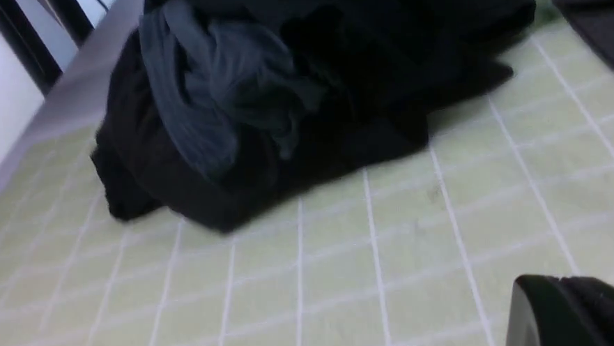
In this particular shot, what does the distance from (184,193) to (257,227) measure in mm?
54

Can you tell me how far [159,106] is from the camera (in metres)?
0.43

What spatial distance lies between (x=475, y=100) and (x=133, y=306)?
0.27 metres

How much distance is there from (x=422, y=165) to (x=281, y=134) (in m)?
0.10

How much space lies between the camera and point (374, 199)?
405 millimetres

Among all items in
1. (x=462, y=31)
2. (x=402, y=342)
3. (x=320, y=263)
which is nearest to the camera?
(x=402, y=342)

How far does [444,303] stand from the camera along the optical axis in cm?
31.9

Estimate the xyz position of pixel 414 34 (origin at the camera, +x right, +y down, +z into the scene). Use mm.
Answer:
(70, -91, 408)

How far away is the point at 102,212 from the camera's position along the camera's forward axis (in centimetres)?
52.3

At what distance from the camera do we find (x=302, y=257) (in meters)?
0.39

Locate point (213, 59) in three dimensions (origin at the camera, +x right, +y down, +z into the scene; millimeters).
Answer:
(-57, -70, 387)

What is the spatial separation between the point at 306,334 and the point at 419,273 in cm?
6.9

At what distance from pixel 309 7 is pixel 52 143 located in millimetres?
430

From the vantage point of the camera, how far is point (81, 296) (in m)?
0.45

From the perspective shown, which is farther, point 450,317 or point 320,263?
point 320,263

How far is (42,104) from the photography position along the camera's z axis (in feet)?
2.61

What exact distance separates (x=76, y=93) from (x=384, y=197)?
518 millimetres

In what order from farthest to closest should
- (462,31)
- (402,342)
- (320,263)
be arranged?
(462,31) → (320,263) → (402,342)

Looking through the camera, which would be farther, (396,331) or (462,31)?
(462,31)

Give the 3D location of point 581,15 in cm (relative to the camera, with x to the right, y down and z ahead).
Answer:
(19.9, -11.4, 45.0)

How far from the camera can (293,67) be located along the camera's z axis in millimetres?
370

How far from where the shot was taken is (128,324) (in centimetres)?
40.3

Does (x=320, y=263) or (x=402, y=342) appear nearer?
(x=402, y=342)
